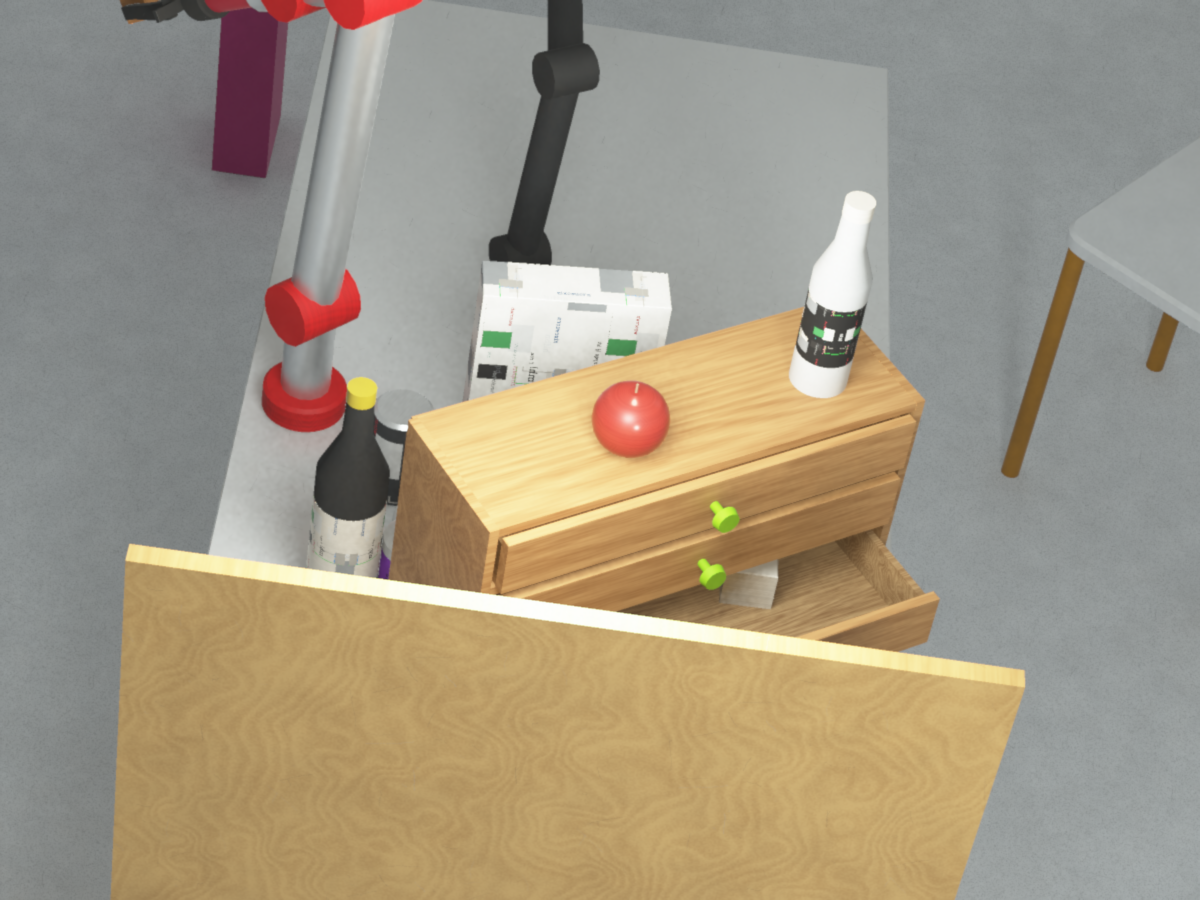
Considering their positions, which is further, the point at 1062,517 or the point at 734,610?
the point at 1062,517

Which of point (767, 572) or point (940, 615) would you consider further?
point (940, 615)

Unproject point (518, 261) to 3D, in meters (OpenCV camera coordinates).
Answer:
(-0.094, -0.218, 3.601)

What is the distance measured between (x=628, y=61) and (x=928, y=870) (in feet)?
5.24

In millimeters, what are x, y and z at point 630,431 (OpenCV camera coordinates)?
(29, -18, 3000)

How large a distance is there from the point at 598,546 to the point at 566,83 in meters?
0.61

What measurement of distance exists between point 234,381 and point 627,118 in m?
0.86

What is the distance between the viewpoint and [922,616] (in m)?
3.22

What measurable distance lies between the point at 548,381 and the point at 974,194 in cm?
216.5

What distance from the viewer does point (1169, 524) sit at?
15.131ft

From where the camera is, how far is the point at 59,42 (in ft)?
16.77

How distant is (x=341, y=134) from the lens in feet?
10.54

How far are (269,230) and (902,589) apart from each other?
6.059 feet

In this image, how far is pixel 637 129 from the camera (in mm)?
4001

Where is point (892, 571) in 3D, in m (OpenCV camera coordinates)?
(0.306, 0.127, 3.262)

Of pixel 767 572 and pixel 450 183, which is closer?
pixel 767 572

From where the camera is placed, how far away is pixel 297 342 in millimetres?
3408

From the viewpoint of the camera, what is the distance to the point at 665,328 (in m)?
3.29

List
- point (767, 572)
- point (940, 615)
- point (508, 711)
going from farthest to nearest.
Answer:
point (940, 615), point (767, 572), point (508, 711)

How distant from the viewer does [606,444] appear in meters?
3.02

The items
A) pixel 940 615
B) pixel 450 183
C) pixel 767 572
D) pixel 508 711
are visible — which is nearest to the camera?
pixel 508 711

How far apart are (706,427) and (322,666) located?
1.900 feet

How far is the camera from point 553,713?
270.1 cm
